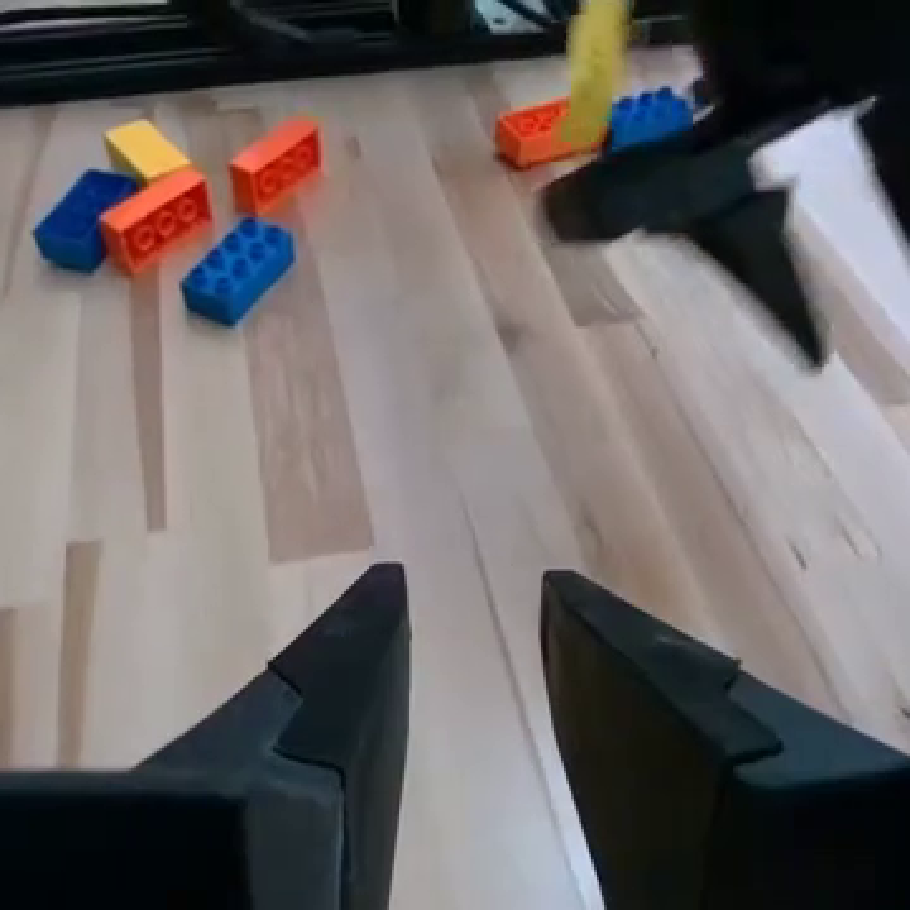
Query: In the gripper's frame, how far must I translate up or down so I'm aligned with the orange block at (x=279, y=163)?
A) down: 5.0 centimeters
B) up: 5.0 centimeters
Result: B
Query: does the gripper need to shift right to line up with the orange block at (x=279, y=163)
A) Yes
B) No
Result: B
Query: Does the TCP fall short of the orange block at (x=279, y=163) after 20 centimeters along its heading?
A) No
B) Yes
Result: B
